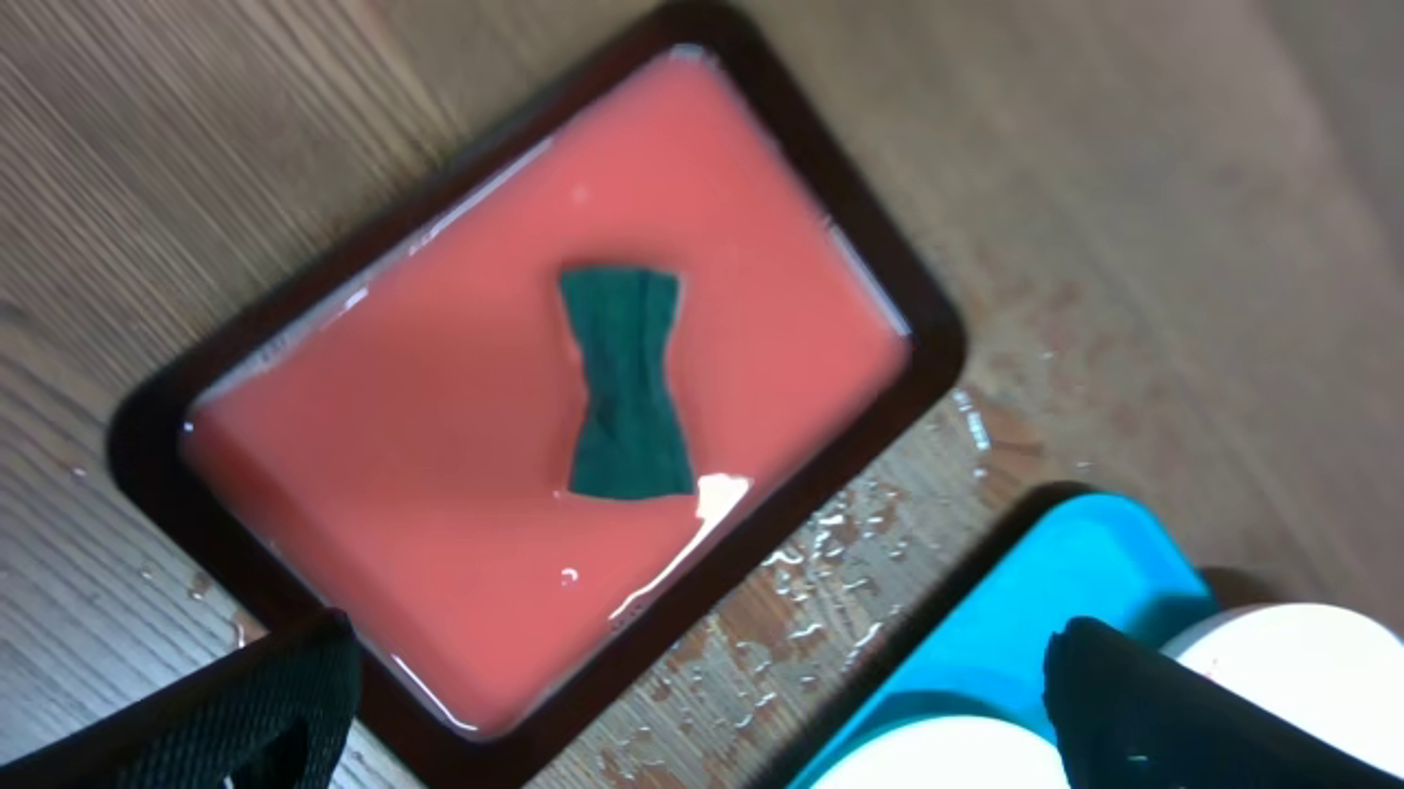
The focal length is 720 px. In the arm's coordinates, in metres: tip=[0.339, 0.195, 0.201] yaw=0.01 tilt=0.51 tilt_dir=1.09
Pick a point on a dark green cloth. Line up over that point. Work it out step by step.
Dark green cloth: at (630, 467)
Spot straight below the gripper: (575, 475)
Gap right in the picture ≈ 0.021 m
Gap up in the picture ≈ 0.004 m
Picture right, in the arm's axes = (cos(yaw), sin(yaw)) = (cos(0.01), sin(0.01)) = (1.000, 0.010)
Picture up, in the arm's axes = (-sin(yaw), cos(yaw)) = (-0.010, 1.000)
Move = gap right * picture right + gap up * picture up = 0.021 * (1.000, 0.010) + 0.004 * (-0.010, 1.000) = (0.021, 0.004) m
Goal = tip + move = (0.339, 0.195) + (0.021, 0.004) = (0.360, 0.199) m
Length of the move = sqrt(0.021^2 + 0.004^2) = 0.021 m
Lined up already (within 0.02 m)? 0.021 >= 0.02, so no
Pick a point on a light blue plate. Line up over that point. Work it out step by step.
Light blue plate: at (1093, 566)
Spot straight below the gripper: (575, 475)
Gap right in the picture ≈ 0.258 m
Gap up in the picture ≈ -0.053 m
Picture right, in the arm's axes = (cos(yaw), sin(yaw)) = (cos(0.01), sin(0.01)) = (1.000, 0.010)
Picture up, in the arm's axes = (-sin(yaw), cos(yaw)) = (-0.010, 1.000)
Move = gap right * picture right + gap up * picture up = 0.258 * (1.000, 0.010) + (-0.053) * (-0.010, 1.000) = (0.259, -0.050) m
Goal = tip + move = (0.339, 0.195) + (0.259, -0.050) = (0.598, 0.145) m
Length of the move = sqrt(0.259^2 + (-0.050)^2) = 0.264 m
Lined up already (within 0.02 m)? 0.264 >= 0.02, so no
